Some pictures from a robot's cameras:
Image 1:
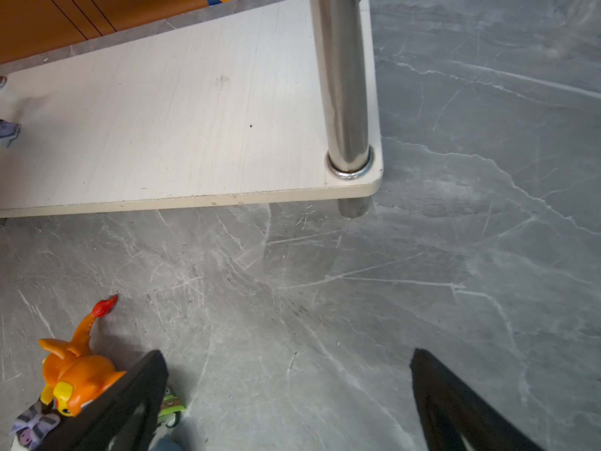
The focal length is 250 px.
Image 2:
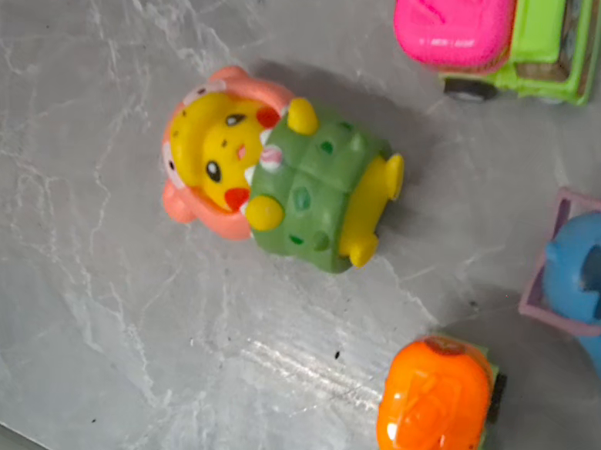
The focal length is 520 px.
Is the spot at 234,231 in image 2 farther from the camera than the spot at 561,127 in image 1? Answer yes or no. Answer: no
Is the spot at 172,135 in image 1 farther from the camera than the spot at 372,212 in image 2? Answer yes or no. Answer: yes
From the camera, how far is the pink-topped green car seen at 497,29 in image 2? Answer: about 4.6 inches
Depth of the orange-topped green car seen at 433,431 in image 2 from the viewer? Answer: about 4.6 inches
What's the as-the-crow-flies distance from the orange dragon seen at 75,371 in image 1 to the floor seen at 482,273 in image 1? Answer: about 12.3 inches
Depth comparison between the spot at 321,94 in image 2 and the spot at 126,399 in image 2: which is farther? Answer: the spot at 126,399 in image 2
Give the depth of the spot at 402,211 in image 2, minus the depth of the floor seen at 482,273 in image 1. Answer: -1.3 inches
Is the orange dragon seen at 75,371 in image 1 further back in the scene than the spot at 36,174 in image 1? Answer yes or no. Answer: no
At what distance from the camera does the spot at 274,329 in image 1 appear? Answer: about 8.1 inches
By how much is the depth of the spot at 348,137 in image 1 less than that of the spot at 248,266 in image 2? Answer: 1.7 inches
